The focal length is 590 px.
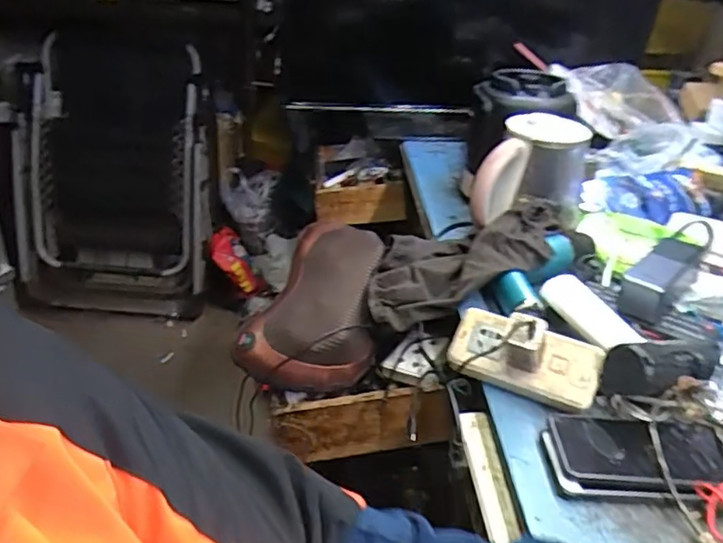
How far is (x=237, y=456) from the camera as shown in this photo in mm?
347

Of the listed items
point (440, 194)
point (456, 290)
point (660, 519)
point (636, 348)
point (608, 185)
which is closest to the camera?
point (660, 519)

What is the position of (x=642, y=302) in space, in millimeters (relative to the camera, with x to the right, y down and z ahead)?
(352, 38, 736)

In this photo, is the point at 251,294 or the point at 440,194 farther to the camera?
the point at 251,294

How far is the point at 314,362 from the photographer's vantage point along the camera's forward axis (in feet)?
2.58

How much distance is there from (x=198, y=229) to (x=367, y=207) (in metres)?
0.93

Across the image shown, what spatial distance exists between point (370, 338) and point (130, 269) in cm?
169.8

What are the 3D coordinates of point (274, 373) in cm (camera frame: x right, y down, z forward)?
(-11.8, 13.7, 79.4)

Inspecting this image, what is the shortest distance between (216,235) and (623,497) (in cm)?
188.7

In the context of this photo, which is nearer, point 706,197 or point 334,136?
point 706,197

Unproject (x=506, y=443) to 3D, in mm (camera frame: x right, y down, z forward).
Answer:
(144, 171, 585)

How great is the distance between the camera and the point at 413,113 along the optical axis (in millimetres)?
1604

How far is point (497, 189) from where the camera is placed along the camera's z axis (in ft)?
3.10

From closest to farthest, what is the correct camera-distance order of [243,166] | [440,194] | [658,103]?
[440,194] < [658,103] < [243,166]

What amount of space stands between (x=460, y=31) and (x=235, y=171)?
3.492 feet

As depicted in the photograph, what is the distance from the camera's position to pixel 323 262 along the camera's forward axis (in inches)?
37.96

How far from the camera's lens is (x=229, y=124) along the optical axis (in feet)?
7.34

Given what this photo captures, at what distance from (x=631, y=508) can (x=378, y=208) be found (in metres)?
1.10

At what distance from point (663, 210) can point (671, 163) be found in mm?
216

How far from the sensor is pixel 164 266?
2.35 m

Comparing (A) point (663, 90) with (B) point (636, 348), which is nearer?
(B) point (636, 348)

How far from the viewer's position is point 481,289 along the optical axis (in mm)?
792

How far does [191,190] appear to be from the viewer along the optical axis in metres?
2.13
